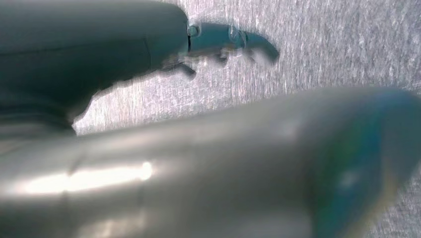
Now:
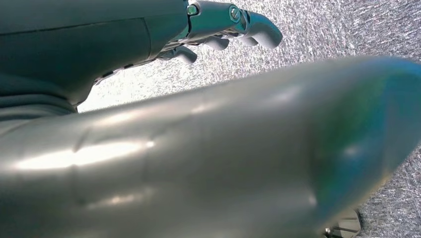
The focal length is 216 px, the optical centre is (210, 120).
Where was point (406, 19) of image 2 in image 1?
out of view
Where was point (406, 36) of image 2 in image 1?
out of view
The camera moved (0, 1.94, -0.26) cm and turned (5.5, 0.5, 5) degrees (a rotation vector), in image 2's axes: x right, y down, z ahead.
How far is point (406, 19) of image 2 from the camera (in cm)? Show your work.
Match in image 1: out of view, so can't triangulate
Depth ≈ 33.0 cm
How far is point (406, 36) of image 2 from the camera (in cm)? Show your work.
Match in image 1: out of view, so can't triangulate
Depth ≈ 32.7 cm
